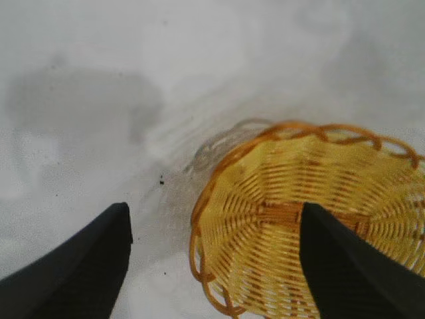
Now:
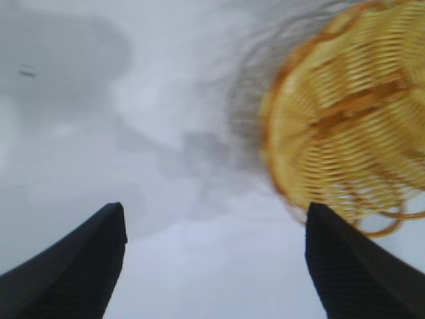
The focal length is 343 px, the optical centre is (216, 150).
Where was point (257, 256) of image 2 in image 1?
hidden
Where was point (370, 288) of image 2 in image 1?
on the gripper
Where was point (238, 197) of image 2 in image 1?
hidden
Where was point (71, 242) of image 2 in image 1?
on the gripper
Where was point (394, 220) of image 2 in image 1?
out of view
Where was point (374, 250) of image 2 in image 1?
on the gripper
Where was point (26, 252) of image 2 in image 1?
out of view
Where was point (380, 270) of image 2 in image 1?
on the gripper
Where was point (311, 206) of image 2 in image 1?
on the gripper
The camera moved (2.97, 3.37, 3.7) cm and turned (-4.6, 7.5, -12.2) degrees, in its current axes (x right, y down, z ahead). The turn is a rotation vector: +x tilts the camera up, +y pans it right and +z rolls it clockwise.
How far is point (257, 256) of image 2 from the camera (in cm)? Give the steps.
In image 1: hidden, so can't triangulate
Depth by eye ≈ 24.4 cm
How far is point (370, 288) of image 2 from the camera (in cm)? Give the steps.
In image 1: it moves with the camera, so can't triangulate
Depth by eye ≈ 8.0 cm
